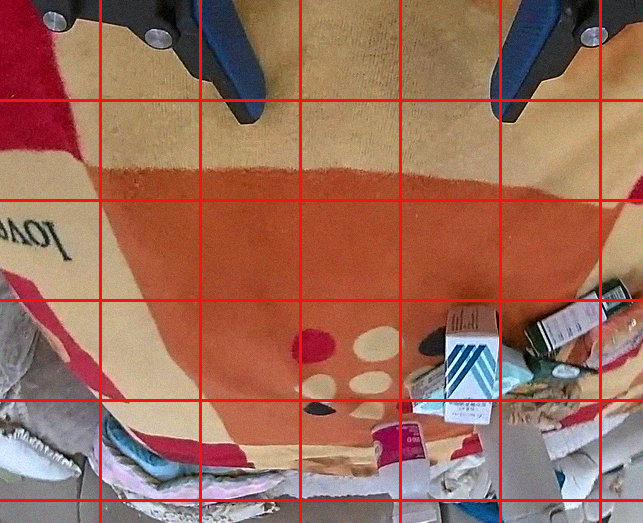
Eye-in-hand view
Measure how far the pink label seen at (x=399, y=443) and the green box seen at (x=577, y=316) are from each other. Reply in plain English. The pink label seen at (x=399, y=443) and the green box seen at (x=577, y=316) are 0.201 m apart.
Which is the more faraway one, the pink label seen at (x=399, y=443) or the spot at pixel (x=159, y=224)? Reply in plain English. Between the pink label seen at (x=399, y=443) and the spot at pixel (x=159, y=224), the more distant from the lens is the pink label seen at (x=399, y=443).
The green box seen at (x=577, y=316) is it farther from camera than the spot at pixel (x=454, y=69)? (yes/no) yes
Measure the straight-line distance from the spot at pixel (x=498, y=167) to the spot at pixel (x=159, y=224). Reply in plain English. The direct distance between the spot at pixel (x=498, y=167) and the spot at pixel (x=159, y=224) works out to 0.140 m.
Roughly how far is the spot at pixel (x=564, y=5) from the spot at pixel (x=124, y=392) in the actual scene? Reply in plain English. The spot at pixel (x=564, y=5) and the spot at pixel (x=124, y=392) are 0.355 m apart.
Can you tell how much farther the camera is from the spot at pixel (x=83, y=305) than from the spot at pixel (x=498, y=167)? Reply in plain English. The front-to-back separation from the spot at pixel (x=498, y=167) back to the spot at pixel (x=83, y=305) is 0.055 m.
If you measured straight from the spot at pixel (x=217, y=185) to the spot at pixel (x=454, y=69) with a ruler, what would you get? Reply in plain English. distance from the spot at pixel (x=217, y=185) to the spot at pixel (x=454, y=69) is roughly 0.093 m
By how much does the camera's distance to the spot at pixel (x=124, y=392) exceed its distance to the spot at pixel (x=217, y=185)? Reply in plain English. The difference in camera distance, the spot at pixel (x=124, y=392) minus the spot at pixel (x=217, y=185), is 0.145 m.
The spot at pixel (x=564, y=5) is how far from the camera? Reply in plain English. The photo places the spot at pixel (x=564, y=5) at a depth of 0.053 m.
